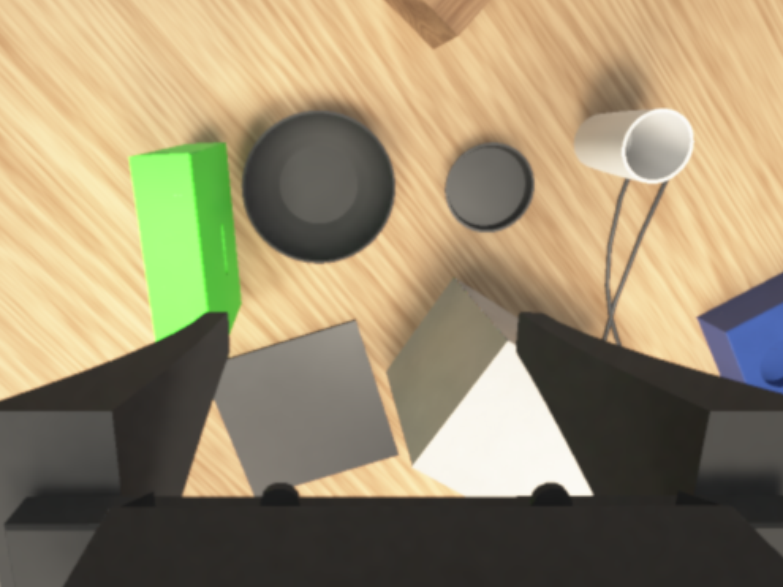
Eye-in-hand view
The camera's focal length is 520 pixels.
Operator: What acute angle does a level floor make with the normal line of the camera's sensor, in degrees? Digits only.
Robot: 69
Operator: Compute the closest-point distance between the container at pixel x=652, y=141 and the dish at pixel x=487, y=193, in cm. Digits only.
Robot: 2.9
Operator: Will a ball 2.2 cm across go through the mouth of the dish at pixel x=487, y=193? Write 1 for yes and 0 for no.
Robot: 1
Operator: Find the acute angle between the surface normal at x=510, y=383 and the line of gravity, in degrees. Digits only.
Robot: 0
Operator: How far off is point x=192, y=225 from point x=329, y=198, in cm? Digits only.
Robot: 10.4
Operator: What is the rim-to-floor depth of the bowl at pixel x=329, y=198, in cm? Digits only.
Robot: 1.9
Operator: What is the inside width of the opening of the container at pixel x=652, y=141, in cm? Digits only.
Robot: 3.3
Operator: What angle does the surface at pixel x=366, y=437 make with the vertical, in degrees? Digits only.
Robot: 90
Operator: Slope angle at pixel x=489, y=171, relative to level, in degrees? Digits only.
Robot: 0
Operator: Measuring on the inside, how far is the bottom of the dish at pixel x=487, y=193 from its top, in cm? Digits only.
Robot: 0.6
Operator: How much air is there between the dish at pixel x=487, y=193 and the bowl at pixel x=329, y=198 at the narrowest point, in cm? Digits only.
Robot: 3.3
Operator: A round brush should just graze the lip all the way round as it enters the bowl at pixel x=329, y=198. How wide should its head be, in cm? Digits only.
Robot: 7.9
